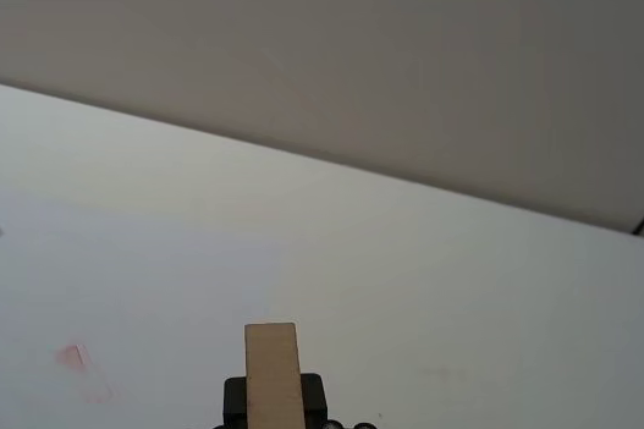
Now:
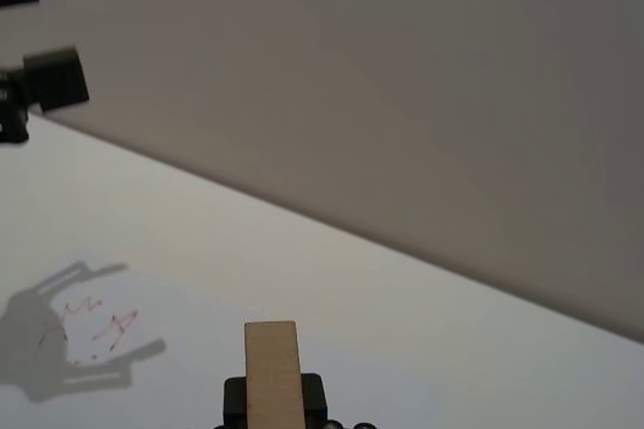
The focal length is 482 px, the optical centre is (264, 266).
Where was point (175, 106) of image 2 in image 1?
out of view
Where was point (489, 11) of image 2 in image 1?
out of view
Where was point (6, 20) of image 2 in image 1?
out of view
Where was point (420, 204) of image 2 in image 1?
[241, 91]
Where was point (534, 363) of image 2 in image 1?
[348, 208]
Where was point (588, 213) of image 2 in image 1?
[374, 76]
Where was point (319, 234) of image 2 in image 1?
[153, 131]
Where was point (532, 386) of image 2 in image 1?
[346, 224]
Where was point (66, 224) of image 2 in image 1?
out of view
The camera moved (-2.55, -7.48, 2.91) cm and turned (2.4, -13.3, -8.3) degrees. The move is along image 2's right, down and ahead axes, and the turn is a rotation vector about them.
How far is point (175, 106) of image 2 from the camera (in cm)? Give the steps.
Same point in image 1: out of view, so can't triangulate
Estimated depth ≈ 42.1 cm
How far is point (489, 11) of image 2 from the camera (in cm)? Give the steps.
Same point in image 1: out of view, so can't triangulate
Estimated depth ≈ 27.2 cm
